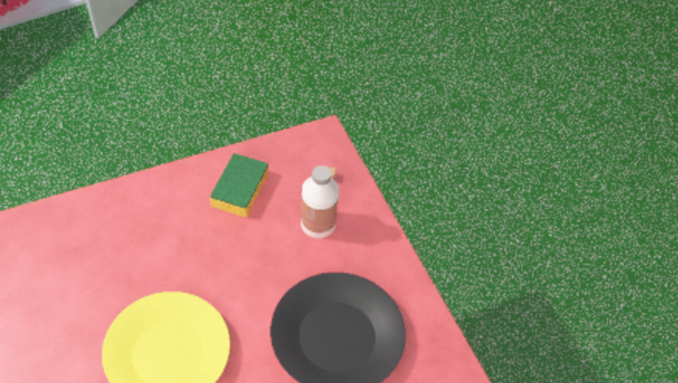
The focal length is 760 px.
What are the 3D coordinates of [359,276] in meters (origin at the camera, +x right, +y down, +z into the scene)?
(0.032, 0.139, 1.231)

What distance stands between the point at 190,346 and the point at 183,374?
0.151ft

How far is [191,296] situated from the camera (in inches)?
46.80

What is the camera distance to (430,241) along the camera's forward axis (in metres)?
2.164

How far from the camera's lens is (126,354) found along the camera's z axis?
1.142 meters

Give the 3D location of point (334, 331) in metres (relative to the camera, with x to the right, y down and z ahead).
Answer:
(-0.008, 0.220, 1.191)

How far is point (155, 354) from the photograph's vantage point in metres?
1.149

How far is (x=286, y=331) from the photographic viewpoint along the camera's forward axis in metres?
1.177

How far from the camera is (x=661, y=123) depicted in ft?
8.184

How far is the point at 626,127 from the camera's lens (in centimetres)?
247.3

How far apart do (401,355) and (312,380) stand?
0.457 feet

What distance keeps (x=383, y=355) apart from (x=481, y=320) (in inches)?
36.12

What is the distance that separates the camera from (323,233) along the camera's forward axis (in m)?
1.290

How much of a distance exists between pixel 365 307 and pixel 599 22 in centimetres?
196.9

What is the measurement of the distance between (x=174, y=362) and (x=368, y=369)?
294mm

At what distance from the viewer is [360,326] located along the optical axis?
3.933 feet

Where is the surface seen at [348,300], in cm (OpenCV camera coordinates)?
(1.5, 17.5, 122.3)
